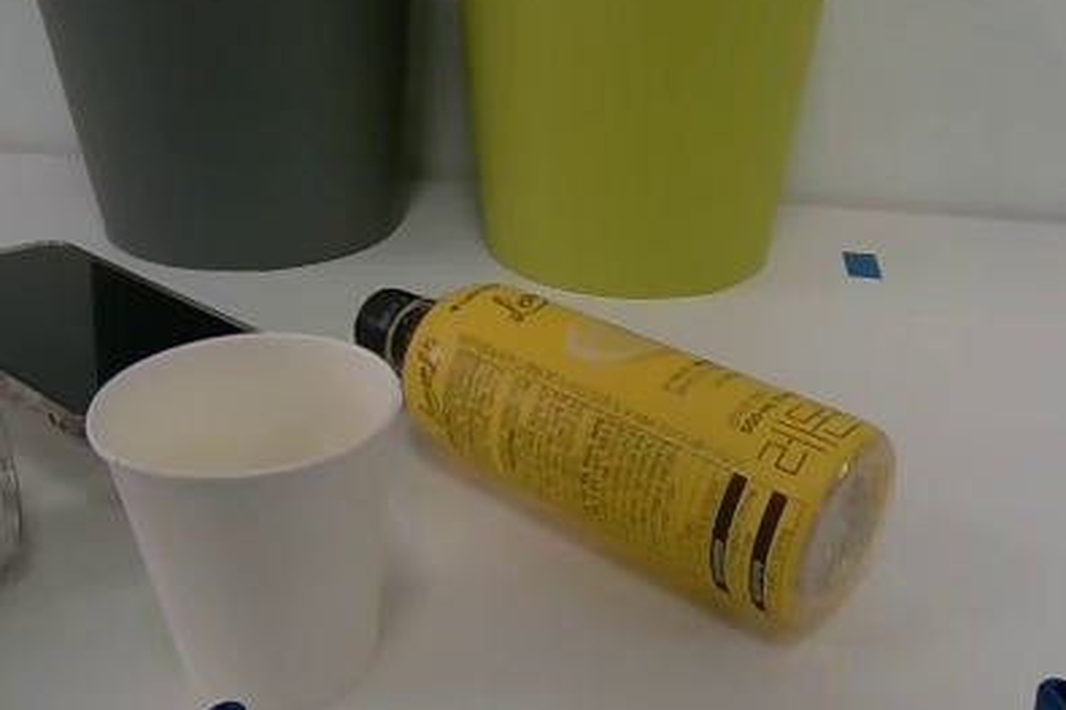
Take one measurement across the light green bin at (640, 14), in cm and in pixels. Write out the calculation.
Real size ≈ 16.5 cm
Edge pixels: (464, 24), (809, 47)
Size in the image = √((809 - 464)² + (47 - 24)²) = 346 px
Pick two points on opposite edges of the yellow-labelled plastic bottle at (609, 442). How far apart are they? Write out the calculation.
Real size ≈ 6.3 cm
Edge pixels: (577, 524), (650, 341)
Size in the image = √((650 - 577)² + (524 - 341)²) = 197 px
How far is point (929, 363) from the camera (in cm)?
49.0
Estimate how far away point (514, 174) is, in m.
0.524
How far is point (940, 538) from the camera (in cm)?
36.9
